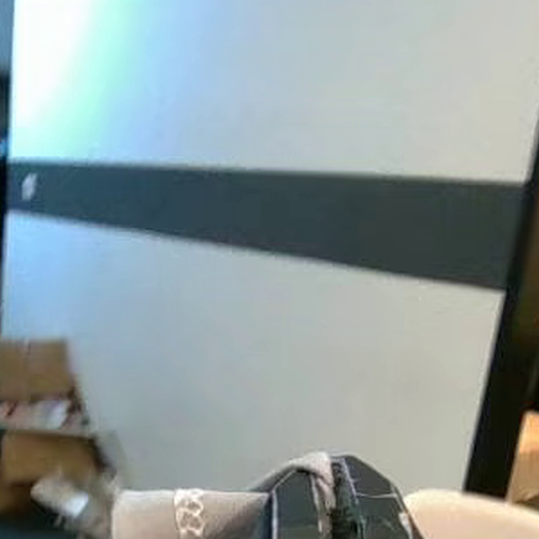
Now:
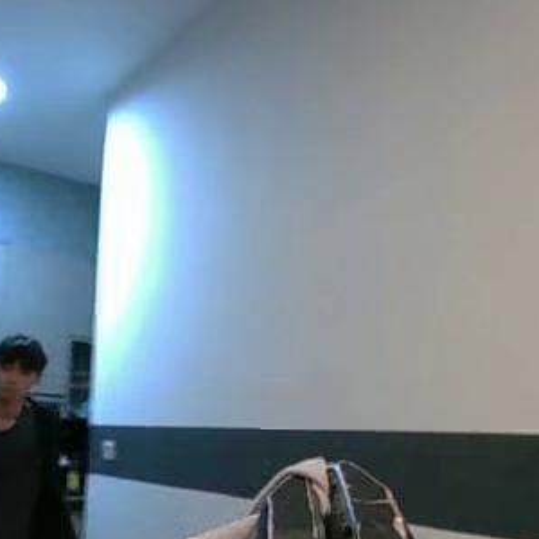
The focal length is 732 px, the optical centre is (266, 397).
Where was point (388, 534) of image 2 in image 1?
on the gripper
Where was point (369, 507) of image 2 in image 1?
on the gripper
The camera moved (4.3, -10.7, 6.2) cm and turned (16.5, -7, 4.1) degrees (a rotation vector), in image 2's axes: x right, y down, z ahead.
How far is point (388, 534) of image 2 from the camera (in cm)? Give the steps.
Same point in image 1: it moves with the camera, so can't triangulate
Depth ≈ 8.4 cm
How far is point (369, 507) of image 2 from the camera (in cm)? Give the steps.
Same point in image 1: it moves with the camera, so can't triangulate
Depth ≈ 8.6 cm
